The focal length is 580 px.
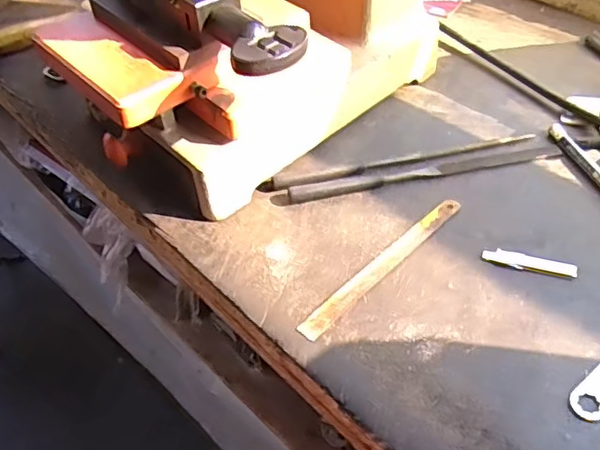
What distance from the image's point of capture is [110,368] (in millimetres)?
1075

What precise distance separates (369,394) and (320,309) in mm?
53

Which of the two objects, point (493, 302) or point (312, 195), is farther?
point (312, 195)

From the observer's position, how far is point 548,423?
0.854ft

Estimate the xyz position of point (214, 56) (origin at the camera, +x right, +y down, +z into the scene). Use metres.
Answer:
(-0.047, -0.093, 0.320)

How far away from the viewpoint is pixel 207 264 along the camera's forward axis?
328 millimetres

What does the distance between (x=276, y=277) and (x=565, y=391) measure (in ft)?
0.505

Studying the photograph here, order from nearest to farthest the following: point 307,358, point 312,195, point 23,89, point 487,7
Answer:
point 307,358
point 312,195
point 23,89
point 487,7

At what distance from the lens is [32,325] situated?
3.718ft

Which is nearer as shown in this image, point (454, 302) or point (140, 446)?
point (454, 302)

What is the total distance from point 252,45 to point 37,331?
100.5cm

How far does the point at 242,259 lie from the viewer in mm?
330

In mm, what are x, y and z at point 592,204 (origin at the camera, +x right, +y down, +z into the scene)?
(173, -12, 344)

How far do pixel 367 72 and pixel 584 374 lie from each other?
221 millimetres

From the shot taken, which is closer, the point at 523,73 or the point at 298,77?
the point at 298,77

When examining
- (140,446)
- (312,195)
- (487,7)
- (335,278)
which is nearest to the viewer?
(335,278)

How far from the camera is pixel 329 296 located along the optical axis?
314 mm

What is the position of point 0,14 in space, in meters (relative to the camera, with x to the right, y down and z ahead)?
(-0.270, -0.190, 0.524)

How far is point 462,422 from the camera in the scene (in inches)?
10.40

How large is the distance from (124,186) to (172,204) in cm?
3.5

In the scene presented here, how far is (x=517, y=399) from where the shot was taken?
0.269 meters

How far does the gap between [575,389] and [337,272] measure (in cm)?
12.9

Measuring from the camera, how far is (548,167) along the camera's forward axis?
1.201ft
